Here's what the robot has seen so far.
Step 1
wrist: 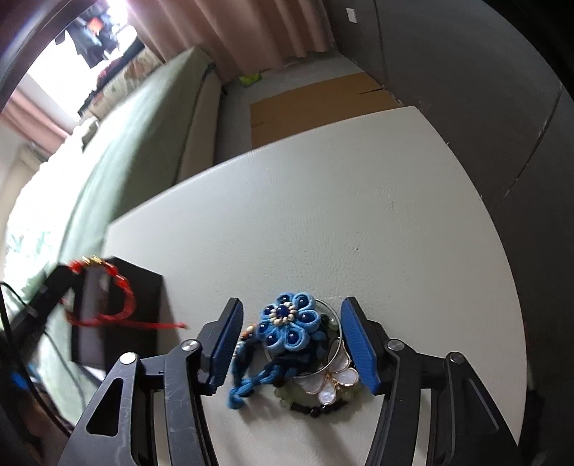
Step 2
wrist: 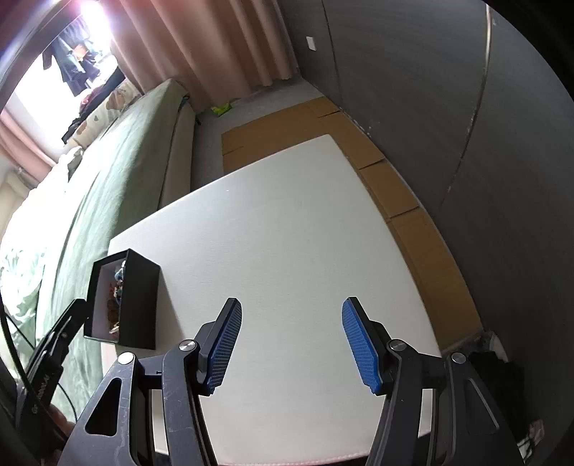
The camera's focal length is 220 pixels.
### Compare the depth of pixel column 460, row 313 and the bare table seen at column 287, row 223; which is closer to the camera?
the bare table seen at column 287, row 223

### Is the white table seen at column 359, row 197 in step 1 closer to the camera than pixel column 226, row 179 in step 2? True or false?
true

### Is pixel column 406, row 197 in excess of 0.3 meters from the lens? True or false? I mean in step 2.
true

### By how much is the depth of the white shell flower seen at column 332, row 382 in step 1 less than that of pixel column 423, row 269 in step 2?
0.463 meters

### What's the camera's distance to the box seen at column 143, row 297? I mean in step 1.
0.158 meters

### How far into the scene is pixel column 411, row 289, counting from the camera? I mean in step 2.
0.168 meters

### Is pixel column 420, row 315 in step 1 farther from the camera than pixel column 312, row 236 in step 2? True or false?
false

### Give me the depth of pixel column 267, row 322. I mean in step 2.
0.195 meters

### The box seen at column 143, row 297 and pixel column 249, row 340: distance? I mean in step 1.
0.107 meters

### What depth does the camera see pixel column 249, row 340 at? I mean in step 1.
0.128 meters

